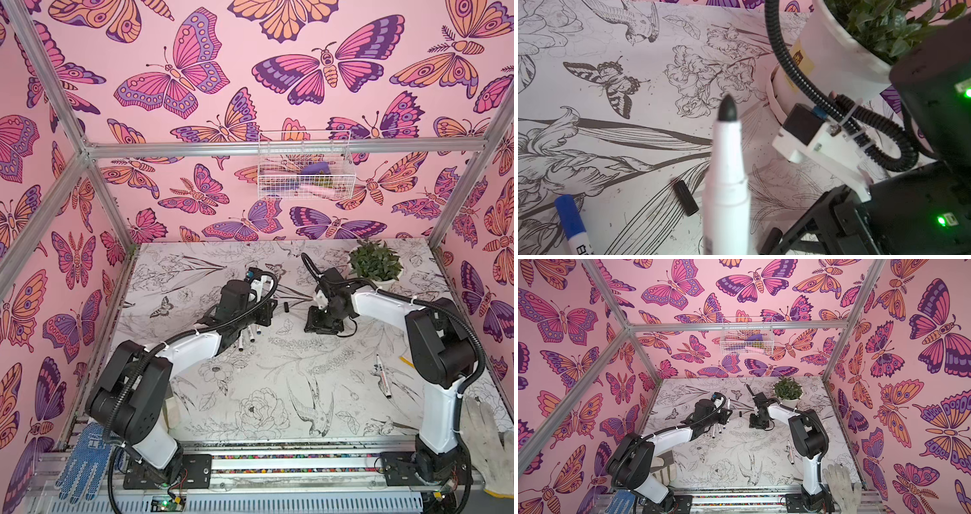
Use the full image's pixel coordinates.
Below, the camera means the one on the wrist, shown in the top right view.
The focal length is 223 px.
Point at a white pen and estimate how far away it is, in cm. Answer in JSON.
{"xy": [725, 201], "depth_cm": 5.6}
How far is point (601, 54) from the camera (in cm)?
28.8
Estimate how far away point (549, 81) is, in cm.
24.4
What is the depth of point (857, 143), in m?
0.187
